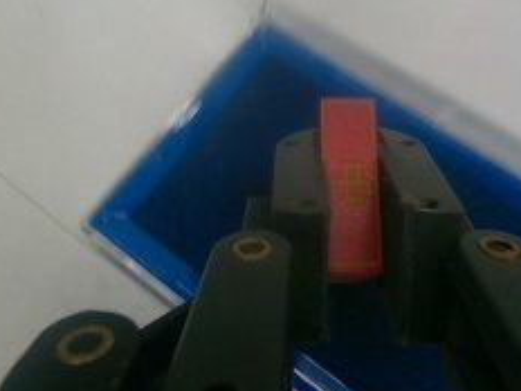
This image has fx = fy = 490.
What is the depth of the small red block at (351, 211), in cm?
10.0
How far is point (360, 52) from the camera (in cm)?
17.6
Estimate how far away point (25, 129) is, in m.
0.17
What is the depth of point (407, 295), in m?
0.08
